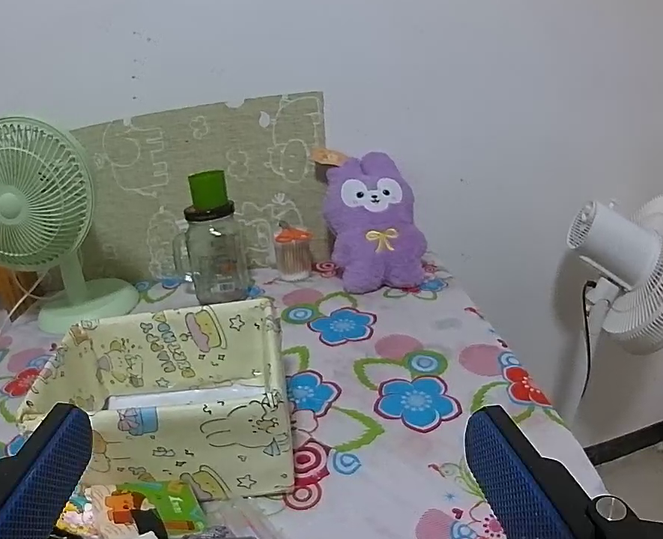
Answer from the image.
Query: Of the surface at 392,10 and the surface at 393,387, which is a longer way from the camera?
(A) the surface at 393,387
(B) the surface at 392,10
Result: B
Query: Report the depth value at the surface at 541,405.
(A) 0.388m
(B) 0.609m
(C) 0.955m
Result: A
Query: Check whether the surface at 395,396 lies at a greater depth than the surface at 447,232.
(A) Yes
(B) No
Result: B
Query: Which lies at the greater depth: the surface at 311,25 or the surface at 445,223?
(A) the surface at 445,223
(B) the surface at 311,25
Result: A
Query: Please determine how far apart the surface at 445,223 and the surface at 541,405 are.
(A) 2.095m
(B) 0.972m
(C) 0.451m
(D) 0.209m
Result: C
